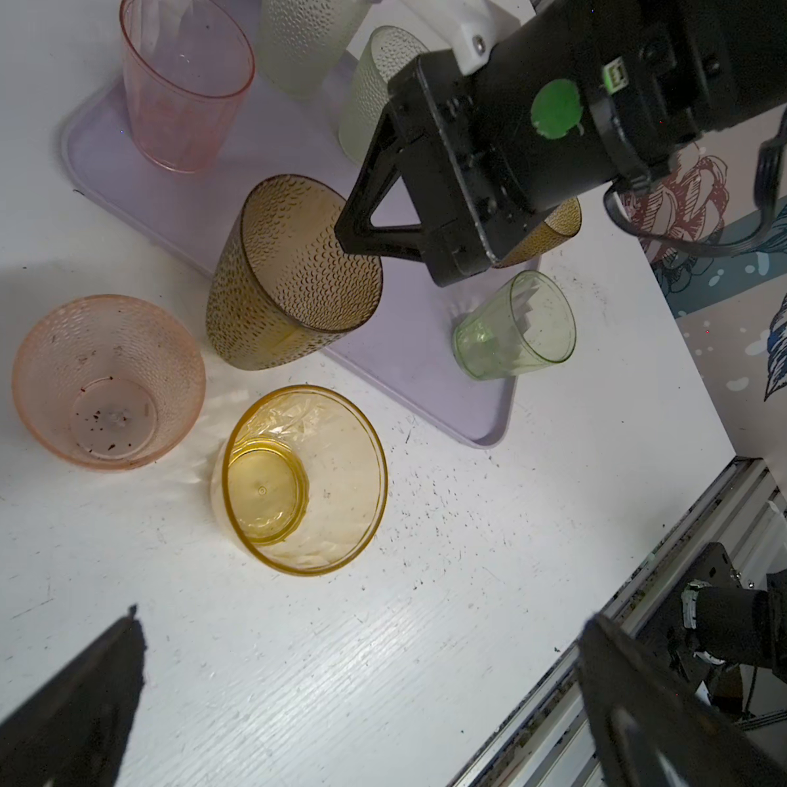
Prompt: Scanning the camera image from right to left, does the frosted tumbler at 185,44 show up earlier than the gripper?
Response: No.

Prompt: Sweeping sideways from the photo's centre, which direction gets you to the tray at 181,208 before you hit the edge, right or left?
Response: Left.

